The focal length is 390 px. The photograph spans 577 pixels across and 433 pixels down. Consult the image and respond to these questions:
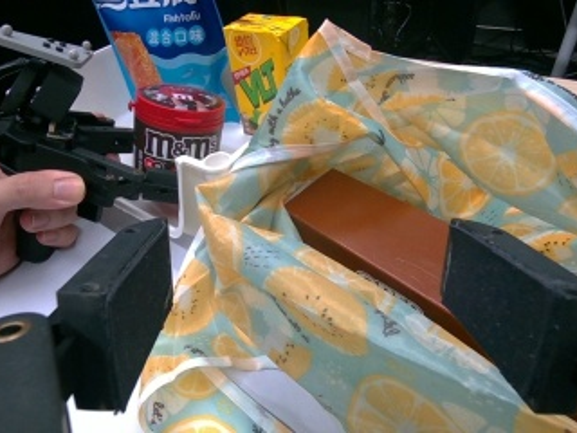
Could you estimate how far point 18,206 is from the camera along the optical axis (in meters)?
0.239

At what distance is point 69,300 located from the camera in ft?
0.204

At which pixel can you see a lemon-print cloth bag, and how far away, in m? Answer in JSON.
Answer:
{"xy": [475, 152], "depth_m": 0.236}

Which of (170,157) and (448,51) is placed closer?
(170,157)

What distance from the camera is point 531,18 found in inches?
69.13

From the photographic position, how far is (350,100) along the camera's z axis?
0.737ft

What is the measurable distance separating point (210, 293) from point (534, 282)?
0.662ft

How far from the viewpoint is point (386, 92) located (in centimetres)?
23.2

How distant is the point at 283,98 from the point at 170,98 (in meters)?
0.103

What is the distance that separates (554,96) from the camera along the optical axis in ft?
0.612

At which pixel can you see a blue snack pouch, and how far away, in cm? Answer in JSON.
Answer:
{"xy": [163, 36], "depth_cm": 36.2}

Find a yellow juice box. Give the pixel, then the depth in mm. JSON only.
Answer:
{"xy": [264, 55], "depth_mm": 331}

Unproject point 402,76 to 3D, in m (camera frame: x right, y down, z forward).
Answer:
(0.064, -0.078, 0.222)

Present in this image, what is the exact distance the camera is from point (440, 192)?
243 mm

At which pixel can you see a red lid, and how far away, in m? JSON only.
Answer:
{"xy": [177, 127], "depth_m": 0.268}

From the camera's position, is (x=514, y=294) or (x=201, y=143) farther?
(x=201, y=143)

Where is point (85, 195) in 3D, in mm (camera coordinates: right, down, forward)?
(-139, -14, 261)

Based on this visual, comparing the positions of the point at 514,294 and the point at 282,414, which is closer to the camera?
the point at 514,294

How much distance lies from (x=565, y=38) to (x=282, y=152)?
1.621 meters

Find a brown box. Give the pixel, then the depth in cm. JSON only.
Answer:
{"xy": [377, 237], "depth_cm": 20.9}

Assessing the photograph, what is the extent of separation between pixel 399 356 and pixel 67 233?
0.257m

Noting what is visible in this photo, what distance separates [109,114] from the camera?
0.455m
